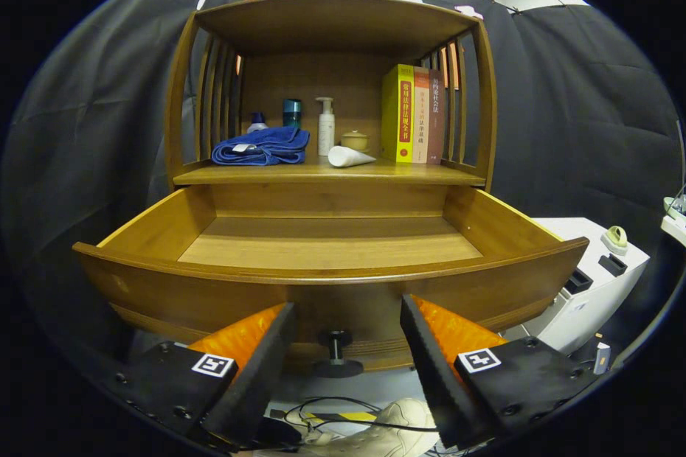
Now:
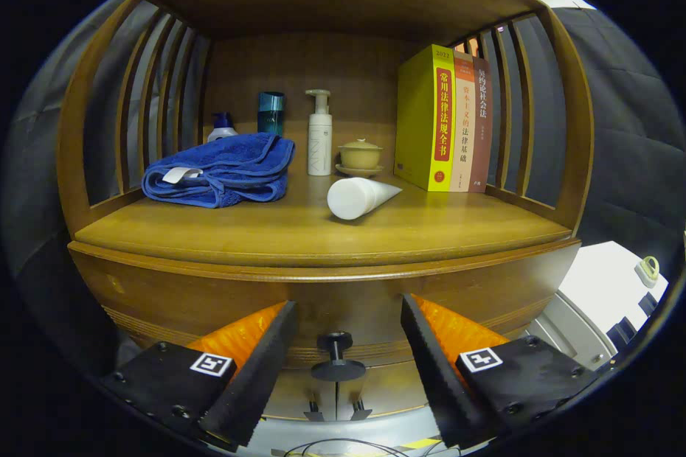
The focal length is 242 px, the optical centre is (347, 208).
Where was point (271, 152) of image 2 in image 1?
[296, 137]
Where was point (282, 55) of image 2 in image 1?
[297, 69]
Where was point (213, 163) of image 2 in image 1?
[263, 142]
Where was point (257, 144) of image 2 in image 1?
[287, 132]
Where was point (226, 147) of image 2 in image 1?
[269, 133]
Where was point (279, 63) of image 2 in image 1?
[295, 75]
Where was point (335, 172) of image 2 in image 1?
hidden
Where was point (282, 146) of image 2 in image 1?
[302, 134]
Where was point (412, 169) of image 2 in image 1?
[388, 150]
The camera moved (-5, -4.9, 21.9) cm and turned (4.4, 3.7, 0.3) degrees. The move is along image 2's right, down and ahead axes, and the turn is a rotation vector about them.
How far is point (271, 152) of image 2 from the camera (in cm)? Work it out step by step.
In image 1: (296, 137)
Lens distortion: too large to triangulate
Depth by eye ≈ 31.3 cm
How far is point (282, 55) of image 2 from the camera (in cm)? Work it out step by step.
In image 1: (297, 69)
Lens distortion: too large to triangulate
Depth by eye ≈ 41.5 cm
